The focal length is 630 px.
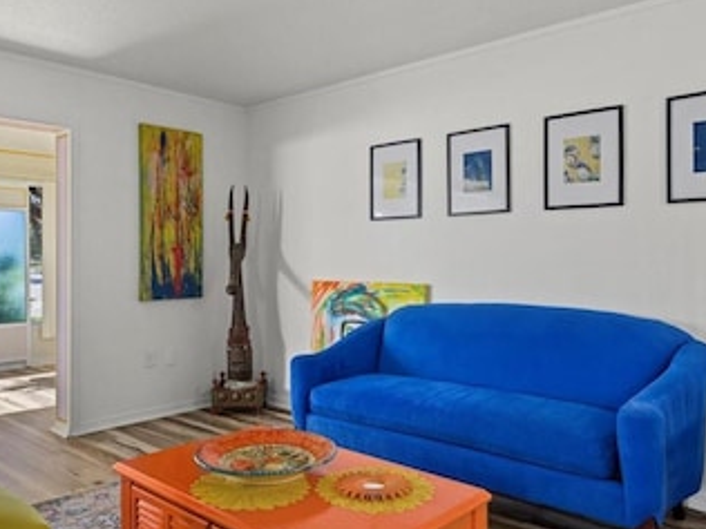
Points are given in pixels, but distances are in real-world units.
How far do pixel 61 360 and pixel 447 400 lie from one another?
9.07 ft

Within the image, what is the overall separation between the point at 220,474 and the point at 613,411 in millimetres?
1770

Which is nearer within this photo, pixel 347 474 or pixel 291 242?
pixel 347 474

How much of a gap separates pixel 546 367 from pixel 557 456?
28.1 inches

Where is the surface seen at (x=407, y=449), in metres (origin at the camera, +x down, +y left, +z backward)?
(0.91, -0.26, -3.15)

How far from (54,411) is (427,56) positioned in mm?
3862

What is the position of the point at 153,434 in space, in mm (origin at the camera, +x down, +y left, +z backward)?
(1170, 1386, -4329)

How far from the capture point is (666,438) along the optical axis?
94.9 inches

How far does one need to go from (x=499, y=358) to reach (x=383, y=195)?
59.7 inches

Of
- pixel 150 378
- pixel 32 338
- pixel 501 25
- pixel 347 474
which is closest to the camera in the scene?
pixel 347 474

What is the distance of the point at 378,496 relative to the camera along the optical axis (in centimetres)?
204

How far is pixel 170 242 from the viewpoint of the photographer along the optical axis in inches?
191

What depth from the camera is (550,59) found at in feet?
11.8

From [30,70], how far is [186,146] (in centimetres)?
124

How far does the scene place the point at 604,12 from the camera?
338 centimetres

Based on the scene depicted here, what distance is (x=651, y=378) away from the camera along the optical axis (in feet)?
9.79

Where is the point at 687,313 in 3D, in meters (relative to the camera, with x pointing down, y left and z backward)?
(0.24, -1.64, -3.19)

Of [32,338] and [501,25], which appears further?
[32,338]

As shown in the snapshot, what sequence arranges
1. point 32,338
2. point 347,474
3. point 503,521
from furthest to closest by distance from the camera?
point 32,338 → point 503,521 → point 347,474

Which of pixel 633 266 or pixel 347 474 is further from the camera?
pixel 633 266

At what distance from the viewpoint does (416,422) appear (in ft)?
10.2

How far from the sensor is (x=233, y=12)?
3.27 metres

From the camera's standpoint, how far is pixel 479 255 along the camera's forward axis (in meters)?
3.95
